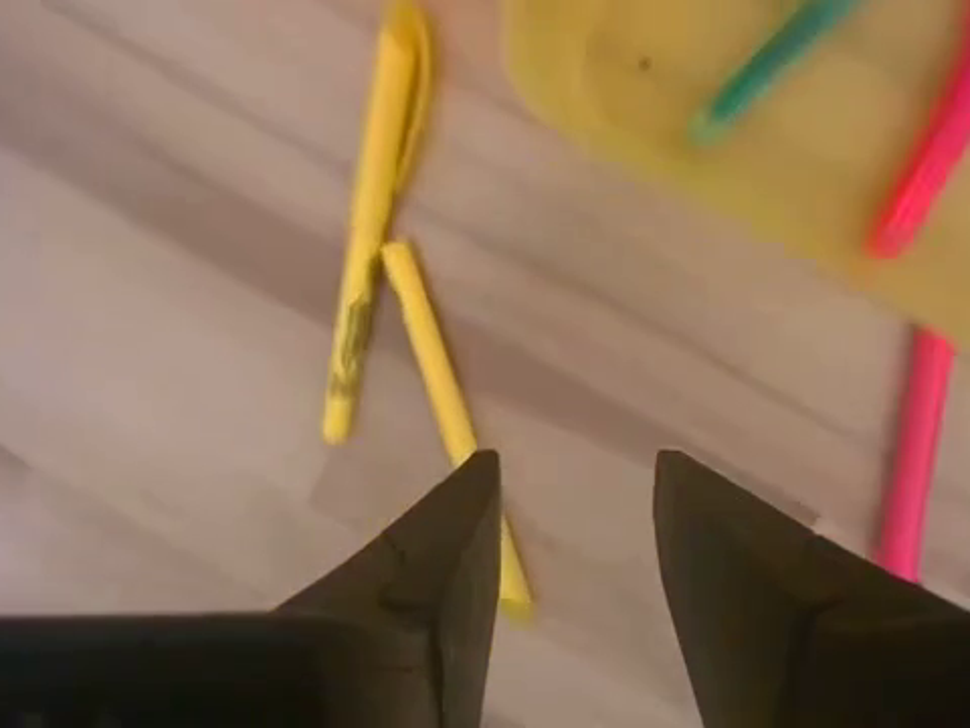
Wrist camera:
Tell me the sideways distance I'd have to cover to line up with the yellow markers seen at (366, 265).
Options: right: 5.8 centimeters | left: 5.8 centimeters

left: 5.8 centimeters

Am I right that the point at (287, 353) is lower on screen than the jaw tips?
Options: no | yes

no

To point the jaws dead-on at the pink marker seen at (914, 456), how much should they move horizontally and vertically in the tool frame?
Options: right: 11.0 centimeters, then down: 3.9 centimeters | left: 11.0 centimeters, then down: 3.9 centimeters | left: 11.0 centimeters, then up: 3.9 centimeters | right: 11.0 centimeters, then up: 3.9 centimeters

right: 11.0 centimeters, then down: 3.9 centimeters

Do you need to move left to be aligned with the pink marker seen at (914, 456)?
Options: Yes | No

No

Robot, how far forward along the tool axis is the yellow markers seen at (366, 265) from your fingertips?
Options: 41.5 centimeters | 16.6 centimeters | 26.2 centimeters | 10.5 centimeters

10.5 centimeters

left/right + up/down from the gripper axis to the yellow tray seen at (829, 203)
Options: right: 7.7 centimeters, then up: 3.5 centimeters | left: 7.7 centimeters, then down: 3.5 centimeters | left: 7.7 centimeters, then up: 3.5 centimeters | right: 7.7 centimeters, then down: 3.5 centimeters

right: 7.7 centimeters, then up: 3.5 centimeters

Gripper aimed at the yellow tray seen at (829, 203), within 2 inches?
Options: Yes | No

No

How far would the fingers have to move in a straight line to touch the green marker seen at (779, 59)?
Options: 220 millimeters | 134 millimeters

134 millimeters

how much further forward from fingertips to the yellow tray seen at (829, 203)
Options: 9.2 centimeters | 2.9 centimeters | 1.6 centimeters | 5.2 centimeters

9.2 centimeters

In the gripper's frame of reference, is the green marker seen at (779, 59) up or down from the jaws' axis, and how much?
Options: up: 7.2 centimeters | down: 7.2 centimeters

up: 7.2 centimeters

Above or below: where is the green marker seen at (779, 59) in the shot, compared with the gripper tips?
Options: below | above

above

